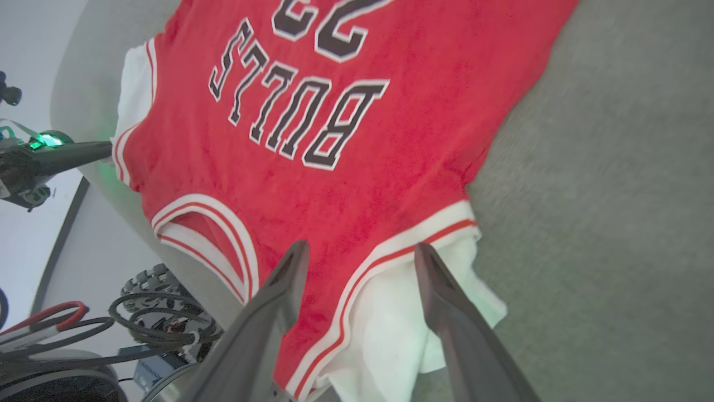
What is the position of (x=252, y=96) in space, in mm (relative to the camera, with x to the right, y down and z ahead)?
(-78, -78, 208)

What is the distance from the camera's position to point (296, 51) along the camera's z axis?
0.194 meters

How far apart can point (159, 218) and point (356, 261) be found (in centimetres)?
17.8

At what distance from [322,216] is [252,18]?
169mm

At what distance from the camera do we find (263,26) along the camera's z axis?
0.682ft

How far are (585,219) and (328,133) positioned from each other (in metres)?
0.145

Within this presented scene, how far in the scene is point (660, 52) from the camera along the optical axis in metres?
0.119

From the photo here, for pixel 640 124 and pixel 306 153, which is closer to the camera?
pixel 640 124

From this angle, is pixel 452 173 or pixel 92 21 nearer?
pixel 452 173

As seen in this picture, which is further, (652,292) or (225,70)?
(225,70)

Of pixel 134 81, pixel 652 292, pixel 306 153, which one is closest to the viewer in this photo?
pixel 652 292

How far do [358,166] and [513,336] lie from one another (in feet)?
0.400

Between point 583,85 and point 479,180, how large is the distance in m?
0.066

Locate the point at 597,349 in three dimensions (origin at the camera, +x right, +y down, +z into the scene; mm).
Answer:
(112, 69, 122)

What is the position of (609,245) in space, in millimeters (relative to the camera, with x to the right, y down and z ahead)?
(116, 21, 122)

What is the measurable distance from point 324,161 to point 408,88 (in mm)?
67

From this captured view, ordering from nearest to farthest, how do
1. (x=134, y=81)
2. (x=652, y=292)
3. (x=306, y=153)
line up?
(x=652, y=292), (x=306, y=153), (x=134, y=81)

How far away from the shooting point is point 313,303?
17.1cm

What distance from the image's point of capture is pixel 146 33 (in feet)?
0.934

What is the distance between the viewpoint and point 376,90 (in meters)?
0.166

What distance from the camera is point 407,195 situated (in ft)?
0.509

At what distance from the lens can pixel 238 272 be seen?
0.198 m

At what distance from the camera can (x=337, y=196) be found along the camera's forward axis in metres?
0.174
